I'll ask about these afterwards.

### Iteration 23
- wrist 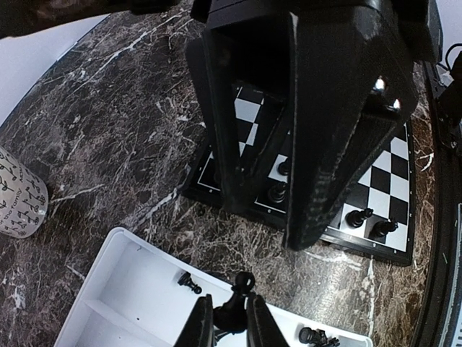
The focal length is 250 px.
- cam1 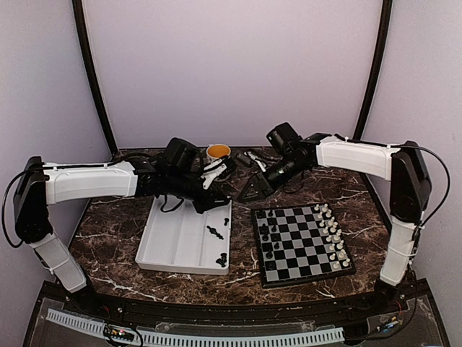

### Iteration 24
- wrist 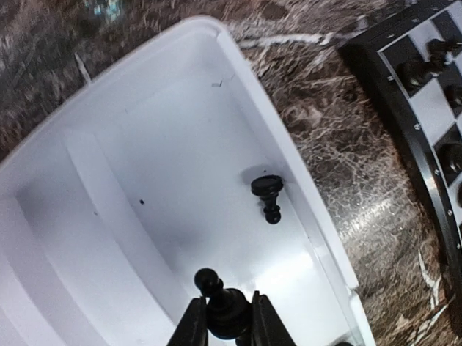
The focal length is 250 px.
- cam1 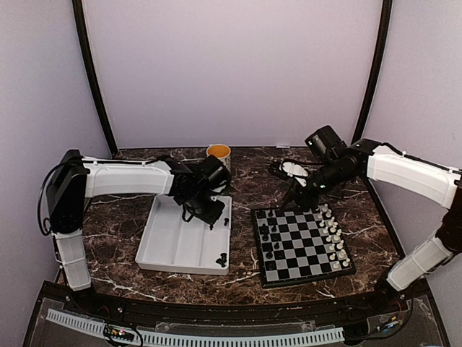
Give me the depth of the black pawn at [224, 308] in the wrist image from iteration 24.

approximately 82 millimeters


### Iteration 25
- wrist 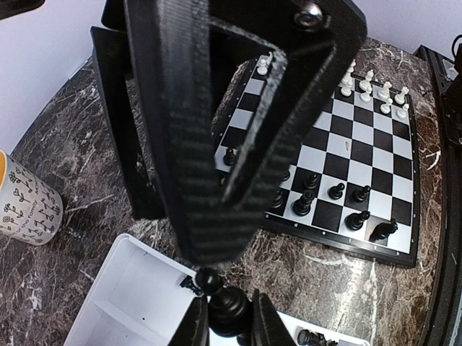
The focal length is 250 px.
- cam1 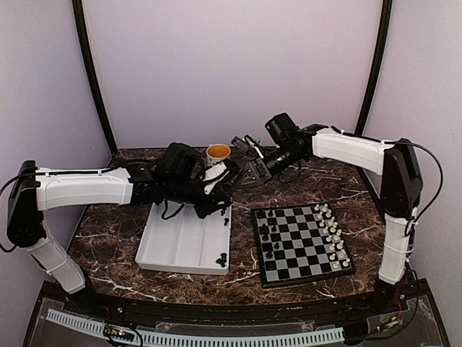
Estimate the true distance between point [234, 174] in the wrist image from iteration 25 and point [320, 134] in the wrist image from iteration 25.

approximately 266 millimeters

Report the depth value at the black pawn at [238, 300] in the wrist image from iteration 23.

approximately 83 millimeters

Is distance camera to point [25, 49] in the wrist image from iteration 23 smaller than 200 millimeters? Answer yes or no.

no

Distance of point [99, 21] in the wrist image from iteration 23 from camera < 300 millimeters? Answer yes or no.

no

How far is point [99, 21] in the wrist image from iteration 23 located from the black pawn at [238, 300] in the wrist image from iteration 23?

approximately 623 millimeters

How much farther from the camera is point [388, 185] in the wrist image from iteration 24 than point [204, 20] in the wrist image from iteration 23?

32 millimeters

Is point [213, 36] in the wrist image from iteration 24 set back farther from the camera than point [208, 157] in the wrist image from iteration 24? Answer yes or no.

no

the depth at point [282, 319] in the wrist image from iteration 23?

approximately 211 millimeters

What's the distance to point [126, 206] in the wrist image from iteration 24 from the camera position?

approximately 125 millimeters

